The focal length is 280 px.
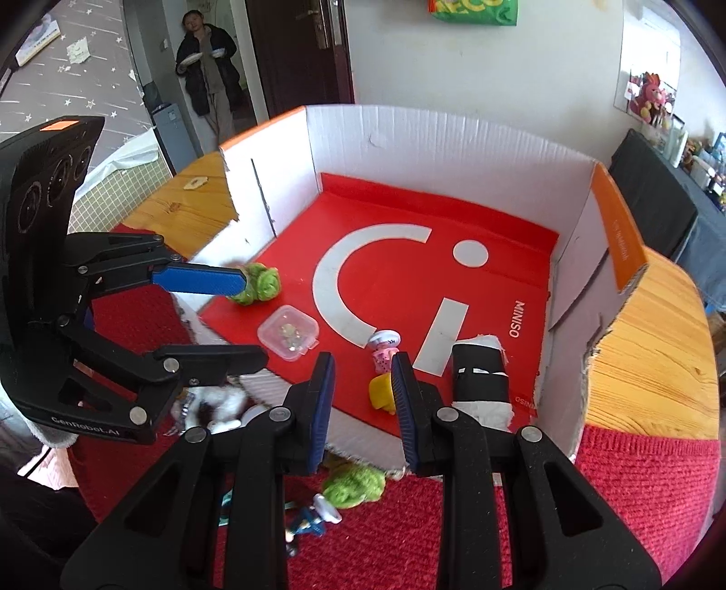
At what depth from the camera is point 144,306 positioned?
0.774ft

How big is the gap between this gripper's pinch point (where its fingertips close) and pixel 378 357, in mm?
37

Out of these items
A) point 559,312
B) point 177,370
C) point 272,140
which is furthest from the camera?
point 272,140

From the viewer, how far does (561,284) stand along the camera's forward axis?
187 mm

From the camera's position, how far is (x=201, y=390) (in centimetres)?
16.3

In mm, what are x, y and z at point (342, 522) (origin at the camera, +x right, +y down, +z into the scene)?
(-10, 133, 118)

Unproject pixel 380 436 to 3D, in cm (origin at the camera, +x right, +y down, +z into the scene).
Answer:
(1.0, 7.8, 13.4)

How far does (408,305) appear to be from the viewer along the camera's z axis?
0.682 feet

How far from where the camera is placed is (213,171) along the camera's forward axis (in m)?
0.436

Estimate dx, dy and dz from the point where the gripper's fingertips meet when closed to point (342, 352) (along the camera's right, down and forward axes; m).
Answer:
(-0.013, 0.006, 0.056)

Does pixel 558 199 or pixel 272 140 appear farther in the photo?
pixel 272 140

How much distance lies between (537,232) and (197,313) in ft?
1.013

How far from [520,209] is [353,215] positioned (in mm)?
164

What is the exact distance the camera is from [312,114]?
0.242m

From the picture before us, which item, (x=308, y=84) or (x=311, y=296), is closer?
(x=311, y=296)

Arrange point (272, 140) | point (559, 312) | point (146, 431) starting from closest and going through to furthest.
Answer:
point (146, 431), point (559, 312), point (272, 140)

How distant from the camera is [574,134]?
777 millimetres

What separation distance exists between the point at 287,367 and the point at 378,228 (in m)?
0.156

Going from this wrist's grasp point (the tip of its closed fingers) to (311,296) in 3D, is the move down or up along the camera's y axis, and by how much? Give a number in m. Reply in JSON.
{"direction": "up", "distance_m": 0.031}

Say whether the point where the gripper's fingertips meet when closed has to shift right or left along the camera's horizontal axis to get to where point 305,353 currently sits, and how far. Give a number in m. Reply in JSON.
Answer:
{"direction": "left", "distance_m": 0.037}

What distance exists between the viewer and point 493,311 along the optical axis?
195 millimetres

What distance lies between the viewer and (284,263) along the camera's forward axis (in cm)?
24.7

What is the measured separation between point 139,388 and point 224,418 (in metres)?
0.079

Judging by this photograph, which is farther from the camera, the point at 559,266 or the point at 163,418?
the point at 559,266

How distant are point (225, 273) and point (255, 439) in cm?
11.6

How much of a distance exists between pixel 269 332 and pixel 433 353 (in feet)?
0.364

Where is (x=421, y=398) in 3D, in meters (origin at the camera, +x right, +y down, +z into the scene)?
(0.020, 0.036, 0.087)
